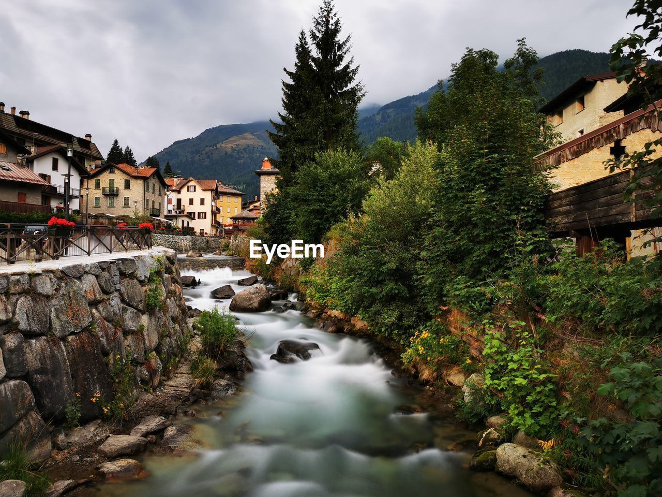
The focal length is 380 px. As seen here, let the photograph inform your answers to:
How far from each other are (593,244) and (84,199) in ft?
230

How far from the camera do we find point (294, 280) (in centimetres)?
2427

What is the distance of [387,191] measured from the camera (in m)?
17.0

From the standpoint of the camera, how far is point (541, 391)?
24.2ft

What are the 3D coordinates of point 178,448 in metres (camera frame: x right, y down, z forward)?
(-3.08, 4.04, 7.75)

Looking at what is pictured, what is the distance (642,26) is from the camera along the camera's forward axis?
143 inches

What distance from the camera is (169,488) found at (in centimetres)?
678

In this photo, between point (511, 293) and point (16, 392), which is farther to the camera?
point (511, 293)

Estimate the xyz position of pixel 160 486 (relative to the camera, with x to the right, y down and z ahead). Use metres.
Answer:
(-3.01, 4.19, 6.75)

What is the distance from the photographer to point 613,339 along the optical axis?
20.6 ft

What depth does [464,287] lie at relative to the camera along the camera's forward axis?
10.8m

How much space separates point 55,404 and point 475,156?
1163 cm

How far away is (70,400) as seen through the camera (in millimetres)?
6922

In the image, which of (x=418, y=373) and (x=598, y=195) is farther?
(x=418, y=373)

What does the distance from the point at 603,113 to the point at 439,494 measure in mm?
30361

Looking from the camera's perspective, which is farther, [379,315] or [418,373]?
[379,315]

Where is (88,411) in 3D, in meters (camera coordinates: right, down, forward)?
(-4.63, 3.12, 7.32)

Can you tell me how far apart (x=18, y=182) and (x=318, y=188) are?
3279cm

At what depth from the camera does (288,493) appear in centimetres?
722

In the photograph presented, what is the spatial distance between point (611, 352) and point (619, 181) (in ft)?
16.3

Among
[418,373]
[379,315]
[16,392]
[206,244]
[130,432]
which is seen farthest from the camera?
[206,244]

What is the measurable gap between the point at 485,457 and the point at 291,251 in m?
20.5

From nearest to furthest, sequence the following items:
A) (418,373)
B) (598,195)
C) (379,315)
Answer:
(598,195), (418,373), (379,315)
